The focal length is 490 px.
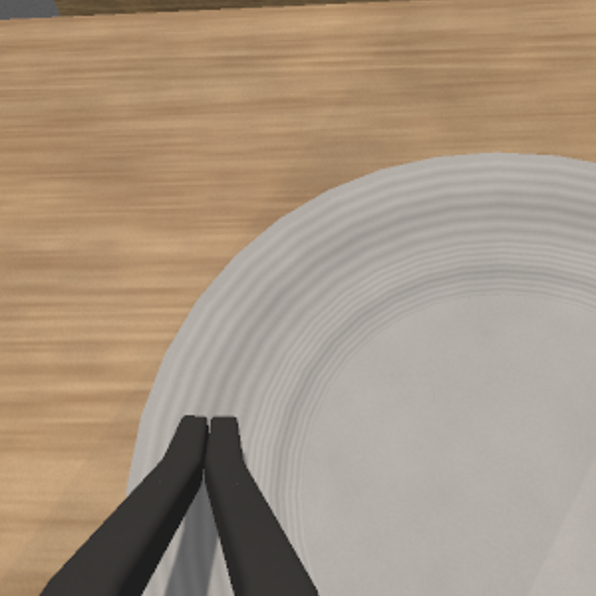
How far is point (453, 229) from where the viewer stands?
167 millimetres

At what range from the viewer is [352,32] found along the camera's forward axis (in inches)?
8.74

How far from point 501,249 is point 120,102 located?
0.156 m

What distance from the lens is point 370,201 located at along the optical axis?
0.551 feet

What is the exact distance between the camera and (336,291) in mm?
157

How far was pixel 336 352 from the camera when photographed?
15.3 cm

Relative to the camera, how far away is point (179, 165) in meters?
0.190

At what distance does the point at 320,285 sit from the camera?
0.514 feet

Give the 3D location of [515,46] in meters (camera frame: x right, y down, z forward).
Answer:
(0.087, -0.100, 0.220)

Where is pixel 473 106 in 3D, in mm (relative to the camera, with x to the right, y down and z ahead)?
(67, -72, 205)

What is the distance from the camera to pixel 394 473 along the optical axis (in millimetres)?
139

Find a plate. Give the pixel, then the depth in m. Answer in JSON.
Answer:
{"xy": [533, 483], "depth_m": 0.139}

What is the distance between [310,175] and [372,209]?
0.110ft
